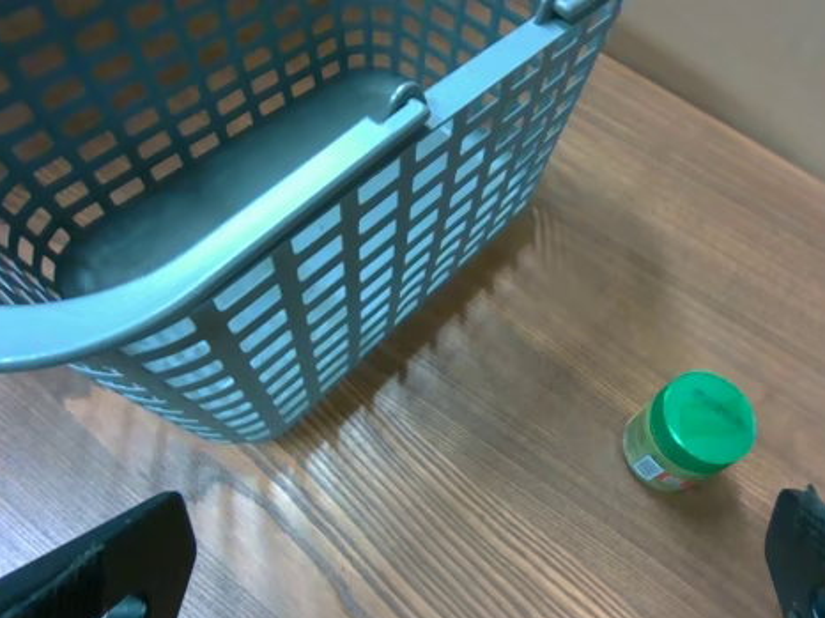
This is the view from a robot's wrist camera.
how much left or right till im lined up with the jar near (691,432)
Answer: About 13.6 centimeters right, I think.
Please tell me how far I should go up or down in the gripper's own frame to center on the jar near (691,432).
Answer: Go 15.9 centimeters down.
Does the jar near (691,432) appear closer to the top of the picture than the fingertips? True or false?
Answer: True.
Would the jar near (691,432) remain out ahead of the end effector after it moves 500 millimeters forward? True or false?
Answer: False
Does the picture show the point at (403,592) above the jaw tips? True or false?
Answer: False.
